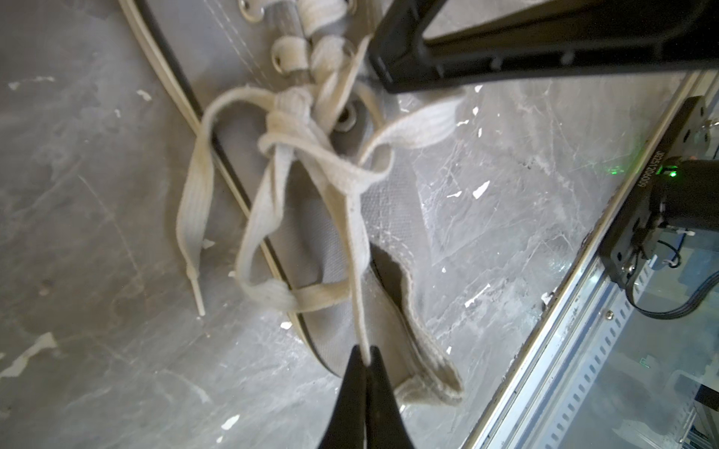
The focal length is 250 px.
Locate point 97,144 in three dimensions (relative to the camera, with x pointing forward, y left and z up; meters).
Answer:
(0.095, 0.100, 0.026)

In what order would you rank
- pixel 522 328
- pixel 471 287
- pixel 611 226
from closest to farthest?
1. pixel 471 287
2. pixel 522 328
3. pixel 611 226

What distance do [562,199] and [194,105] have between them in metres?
0.263

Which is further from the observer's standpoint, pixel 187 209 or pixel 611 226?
pixel 611 226

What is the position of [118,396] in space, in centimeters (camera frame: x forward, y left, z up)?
(11.0, 10.6, -7.3)

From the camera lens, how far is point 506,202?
188 millimetres

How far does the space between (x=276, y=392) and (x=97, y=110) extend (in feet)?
0.475

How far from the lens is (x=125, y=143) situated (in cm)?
9.8

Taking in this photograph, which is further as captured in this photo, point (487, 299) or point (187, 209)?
point (487, 299)

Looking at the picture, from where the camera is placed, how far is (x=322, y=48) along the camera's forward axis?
7.2cm

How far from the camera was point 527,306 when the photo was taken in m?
0.219

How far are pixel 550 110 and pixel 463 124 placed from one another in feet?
0.285

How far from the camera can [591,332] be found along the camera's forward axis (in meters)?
0.260

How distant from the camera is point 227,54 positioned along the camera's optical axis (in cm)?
8.4

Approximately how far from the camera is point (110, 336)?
0.345ft

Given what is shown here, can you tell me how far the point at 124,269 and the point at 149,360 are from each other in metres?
0.041

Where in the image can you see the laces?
(290, 116)

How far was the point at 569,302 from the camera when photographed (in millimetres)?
239
